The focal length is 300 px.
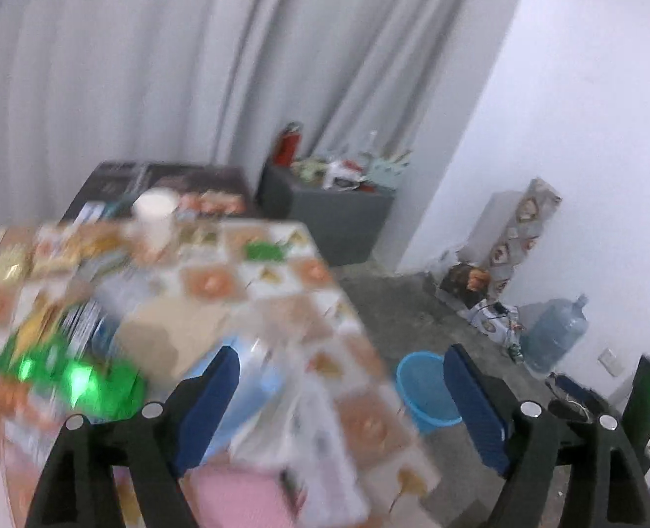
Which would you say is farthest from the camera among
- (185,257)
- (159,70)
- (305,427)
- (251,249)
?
(159,70)

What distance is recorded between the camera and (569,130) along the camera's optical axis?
1.130 metres

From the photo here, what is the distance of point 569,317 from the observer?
1112 millimetres

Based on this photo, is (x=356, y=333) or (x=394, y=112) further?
(x=394, y=112)

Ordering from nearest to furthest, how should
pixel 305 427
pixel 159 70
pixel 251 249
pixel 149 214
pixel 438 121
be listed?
pixel 305 427 < pixel 149 214 < pixel 251 249 < pixel 159 70 < pixel 438 121

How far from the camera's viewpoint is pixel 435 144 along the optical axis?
4.303 feet

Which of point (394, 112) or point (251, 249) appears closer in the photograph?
point (251, 249)

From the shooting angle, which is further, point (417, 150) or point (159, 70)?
point (417, 150)

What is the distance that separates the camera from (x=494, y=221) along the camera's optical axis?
65.13 inches

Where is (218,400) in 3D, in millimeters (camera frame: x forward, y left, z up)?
(91, 37, -46)

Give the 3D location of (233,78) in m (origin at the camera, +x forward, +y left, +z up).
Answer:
(0.872, 0.324, 0.639)

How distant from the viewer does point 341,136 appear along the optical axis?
1.402 meters

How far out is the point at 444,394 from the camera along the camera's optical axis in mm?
849

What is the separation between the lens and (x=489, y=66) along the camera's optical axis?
3.281 ft

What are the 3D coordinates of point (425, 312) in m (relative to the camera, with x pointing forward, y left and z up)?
(1.417, -0.493, -0.236)

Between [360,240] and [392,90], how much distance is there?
2.596 feet

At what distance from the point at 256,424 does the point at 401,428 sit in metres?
0.199

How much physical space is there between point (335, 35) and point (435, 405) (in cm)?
146.8

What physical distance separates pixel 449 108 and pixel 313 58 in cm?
67.0

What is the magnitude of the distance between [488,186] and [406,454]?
1642mm

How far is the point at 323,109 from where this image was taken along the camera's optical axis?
1273 mm

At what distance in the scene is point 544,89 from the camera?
1177 mm

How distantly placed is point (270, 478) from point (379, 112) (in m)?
1.531
